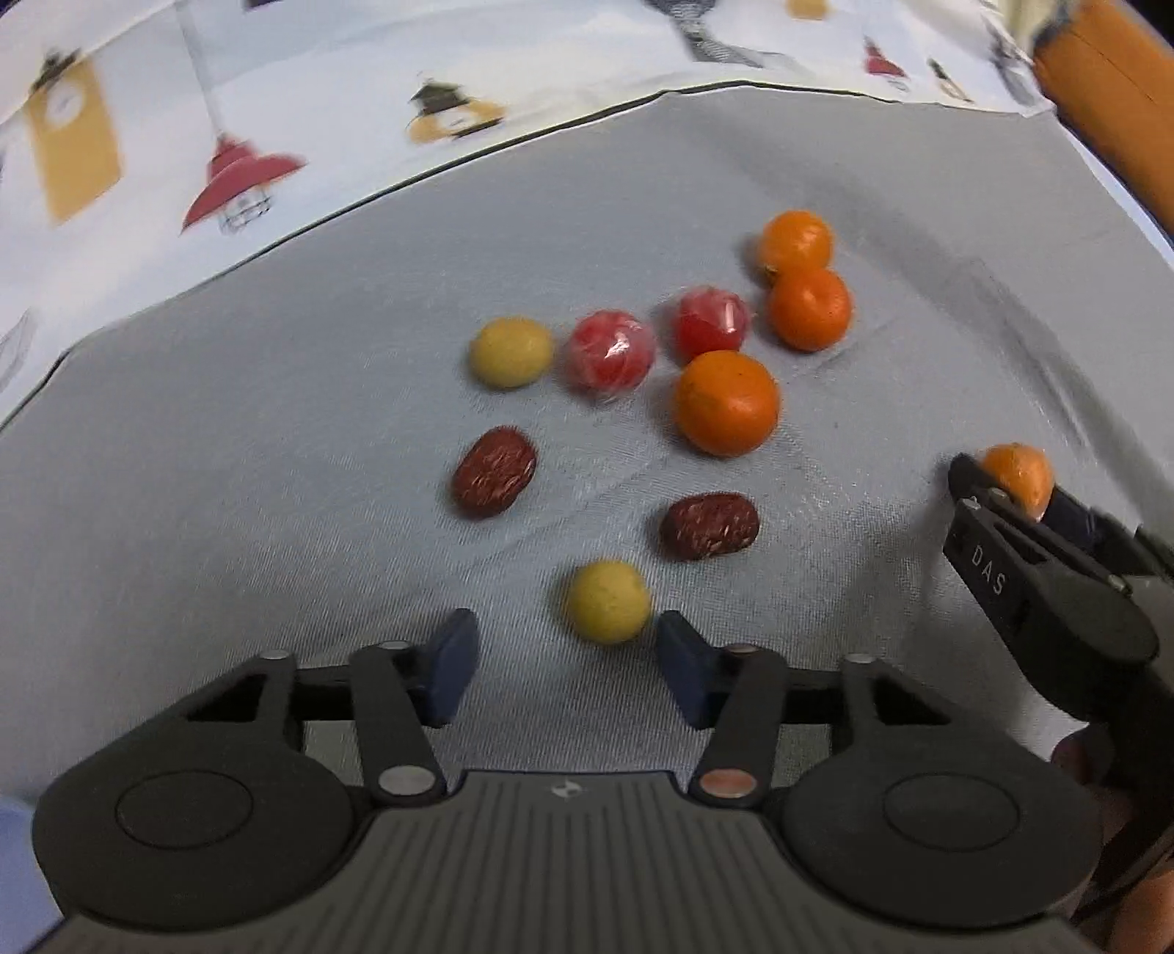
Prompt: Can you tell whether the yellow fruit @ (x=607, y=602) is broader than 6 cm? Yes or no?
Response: No

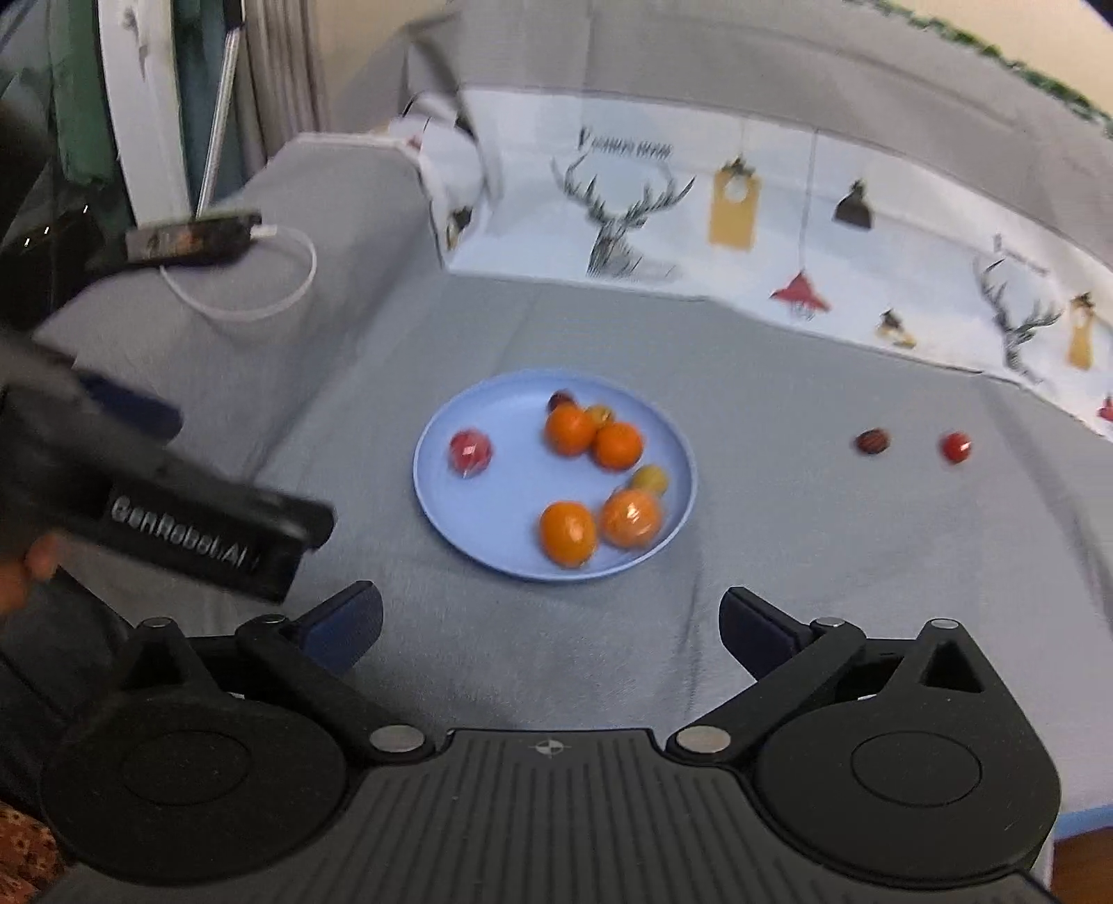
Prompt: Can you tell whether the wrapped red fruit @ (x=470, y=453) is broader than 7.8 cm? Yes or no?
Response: No

